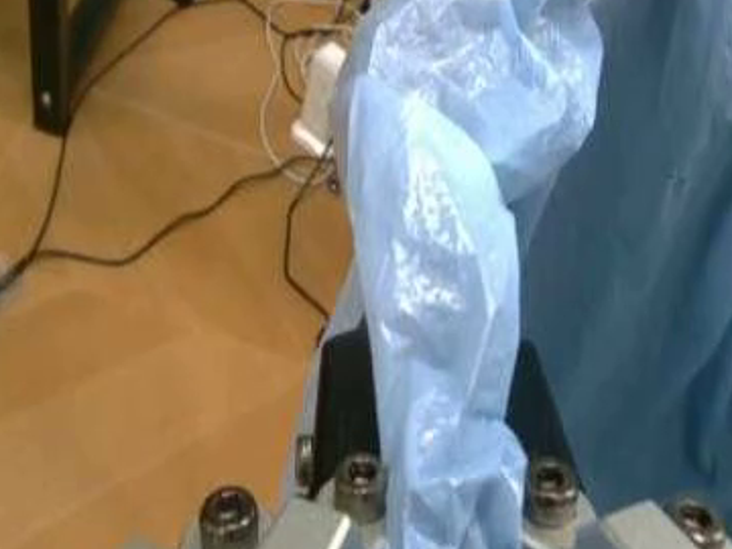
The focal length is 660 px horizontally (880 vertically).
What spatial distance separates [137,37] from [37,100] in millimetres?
342

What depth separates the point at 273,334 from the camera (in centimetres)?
110.7

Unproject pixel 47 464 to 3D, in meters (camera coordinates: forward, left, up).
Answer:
(0.870, 0.426, -0.192)

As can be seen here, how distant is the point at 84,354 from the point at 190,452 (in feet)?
0.657

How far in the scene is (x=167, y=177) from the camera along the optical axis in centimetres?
124.2

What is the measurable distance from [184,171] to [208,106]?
173 millimetres

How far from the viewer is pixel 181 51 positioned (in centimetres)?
147.4

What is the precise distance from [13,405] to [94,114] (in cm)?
52.5

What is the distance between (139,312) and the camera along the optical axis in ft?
3.452

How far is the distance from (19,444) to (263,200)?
22.12 inches

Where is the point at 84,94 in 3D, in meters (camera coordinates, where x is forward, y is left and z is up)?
(1.304, 0.552, 0.263)

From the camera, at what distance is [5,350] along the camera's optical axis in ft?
3.098

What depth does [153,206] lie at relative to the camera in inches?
46.89

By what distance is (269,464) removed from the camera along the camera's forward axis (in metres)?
0.964

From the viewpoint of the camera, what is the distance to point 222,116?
138.7cm

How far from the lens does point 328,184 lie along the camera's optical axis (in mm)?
1338

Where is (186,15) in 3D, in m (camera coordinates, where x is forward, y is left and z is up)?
(1.561, 0.419, 0.452)
